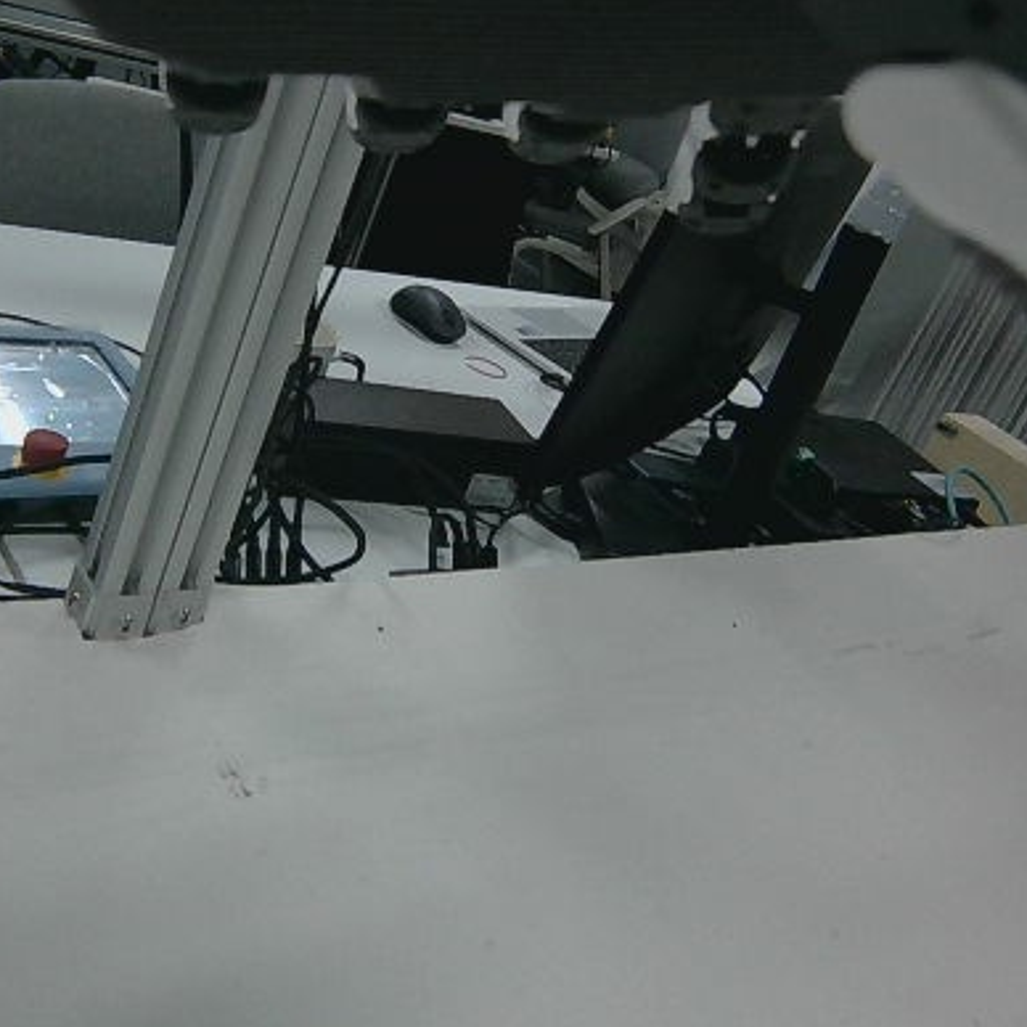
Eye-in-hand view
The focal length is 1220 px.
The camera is 15.1 inches above the table.
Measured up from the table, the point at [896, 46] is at 15.2 inches.
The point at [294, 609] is 0.0 inches above the table.
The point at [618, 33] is 14.9 inches above the table.
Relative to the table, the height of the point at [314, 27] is 14.6 inches.
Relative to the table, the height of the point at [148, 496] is 3.2 inches.
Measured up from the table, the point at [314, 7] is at 14.6 inches.
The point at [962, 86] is 15.1 inches above the table.
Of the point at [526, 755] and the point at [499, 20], the point at [526, 755] is lower.
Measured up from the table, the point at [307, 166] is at 10.1 inches.
